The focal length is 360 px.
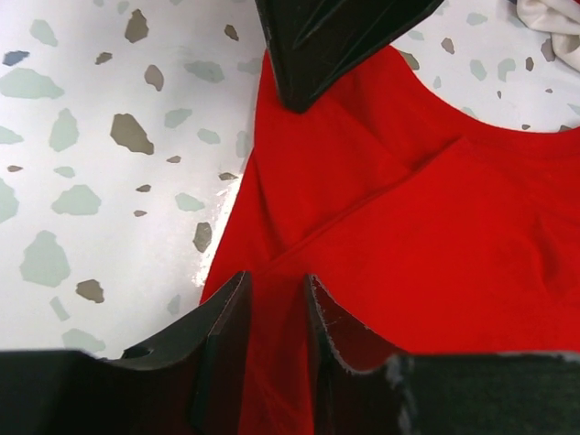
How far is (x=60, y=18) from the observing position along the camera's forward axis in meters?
0.176

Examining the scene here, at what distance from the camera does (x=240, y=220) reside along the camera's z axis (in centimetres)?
16.6

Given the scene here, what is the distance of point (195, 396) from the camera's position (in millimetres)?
62

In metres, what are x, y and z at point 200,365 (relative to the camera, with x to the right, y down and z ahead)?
(-0.017, 0.028, 0.067)

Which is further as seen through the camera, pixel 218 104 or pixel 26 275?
pixel 218 104

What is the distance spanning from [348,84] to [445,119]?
0.061 metres

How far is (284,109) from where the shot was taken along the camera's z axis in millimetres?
176

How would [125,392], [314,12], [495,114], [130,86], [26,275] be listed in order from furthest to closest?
[495,114], [130,86], [26,275], [314,12], [125,392]

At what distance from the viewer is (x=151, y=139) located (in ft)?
0.565

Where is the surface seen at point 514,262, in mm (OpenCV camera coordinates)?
(115, 23, 179)

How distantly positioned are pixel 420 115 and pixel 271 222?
0.342 feet

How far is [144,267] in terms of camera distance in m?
0.160

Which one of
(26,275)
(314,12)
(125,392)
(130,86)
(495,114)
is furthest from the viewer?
(495,114)

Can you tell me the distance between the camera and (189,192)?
6.70 inches

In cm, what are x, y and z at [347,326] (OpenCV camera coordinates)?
(1.4, 2.7, 8.9)

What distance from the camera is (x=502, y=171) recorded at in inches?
7.50

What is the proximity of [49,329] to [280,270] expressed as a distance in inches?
3.91

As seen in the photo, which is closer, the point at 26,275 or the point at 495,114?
the point at 26,275

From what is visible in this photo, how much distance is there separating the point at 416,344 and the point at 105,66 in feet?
0.660

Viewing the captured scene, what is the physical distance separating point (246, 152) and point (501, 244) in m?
0.139

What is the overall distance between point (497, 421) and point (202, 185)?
0.518 feet

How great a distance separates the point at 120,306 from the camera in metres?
0.155
